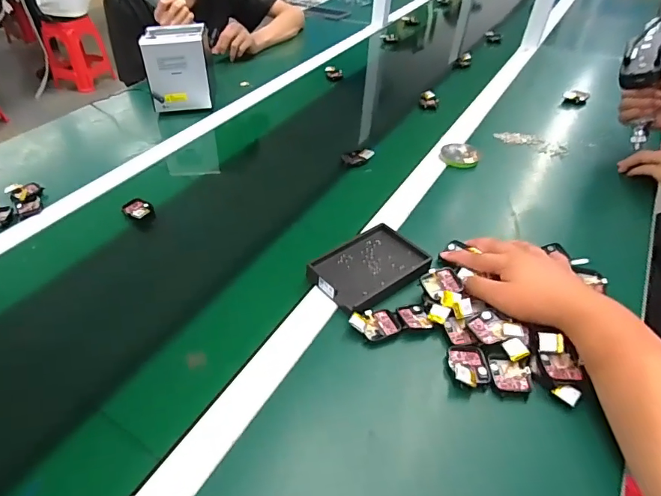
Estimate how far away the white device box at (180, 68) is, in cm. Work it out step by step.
Endpoints: (175, 25), (175, 112)
True span ≈ 18.6 cm
Span in the image = 112 − 25 = 87 px
Focal length ≈ 430 px
Distance = focal length × true span ÷ span in the image = 430 × 18.6 ÷ 87 = 91.9 cm
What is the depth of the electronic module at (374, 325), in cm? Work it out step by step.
Endpoints: (350, 325), (396, 317)
True span ≈ 5.3 cm
Span in the image = √((396 − 350)² + (325 − 317)²) = 47 px
Distance = focal length × true span ÷ span in the image = 430 × 5.3 ÷ 47 = 48.5 cm
